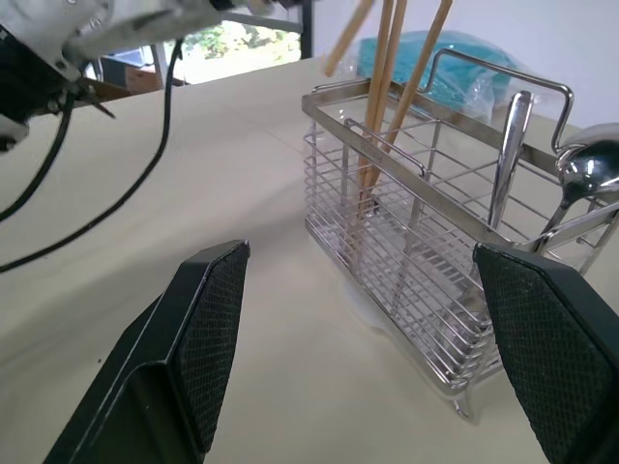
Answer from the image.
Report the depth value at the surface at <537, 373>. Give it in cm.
7.2
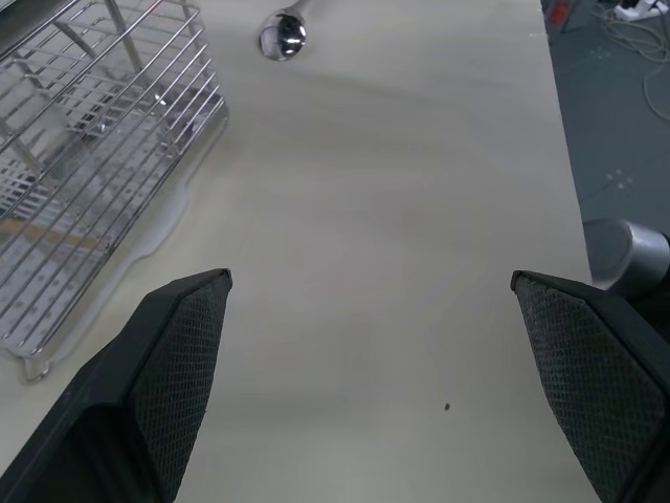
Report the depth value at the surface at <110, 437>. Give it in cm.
5.6
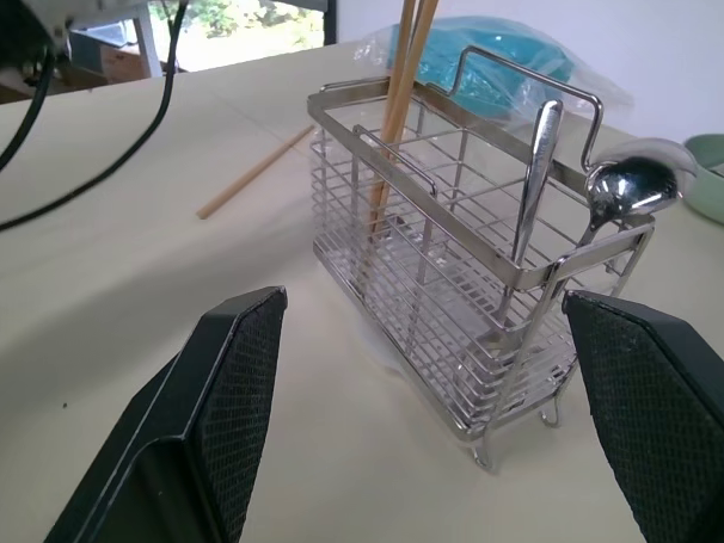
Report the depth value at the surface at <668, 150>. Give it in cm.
22.5
